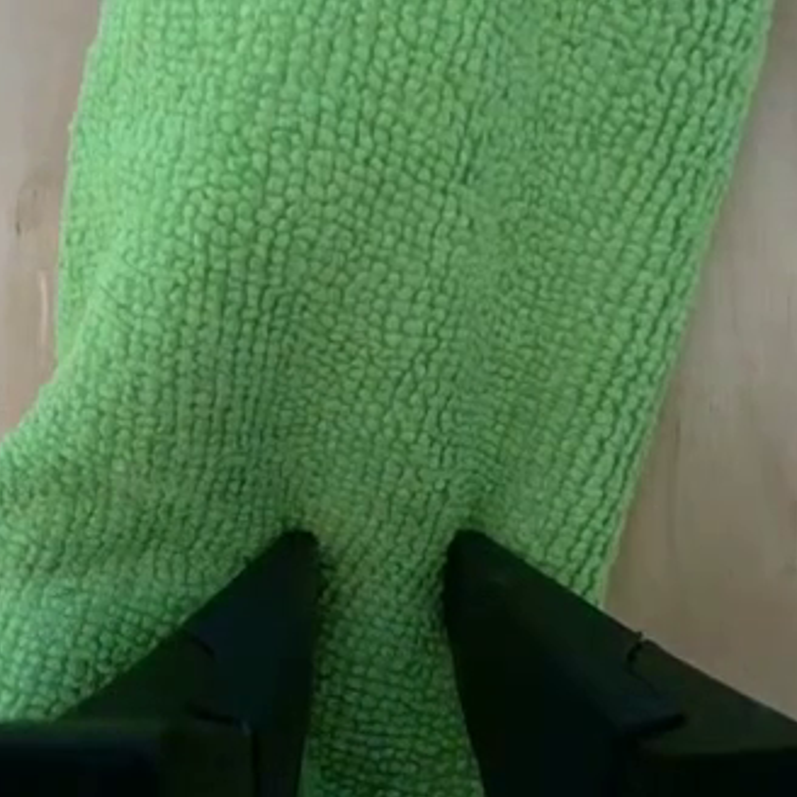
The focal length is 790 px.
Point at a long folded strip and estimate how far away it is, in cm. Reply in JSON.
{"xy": [382, 239], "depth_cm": 9.8}
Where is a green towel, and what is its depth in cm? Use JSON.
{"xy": [380, 521], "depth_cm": 10.1}
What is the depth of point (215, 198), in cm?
9.7
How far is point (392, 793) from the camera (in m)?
0.10
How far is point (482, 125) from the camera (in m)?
0.10
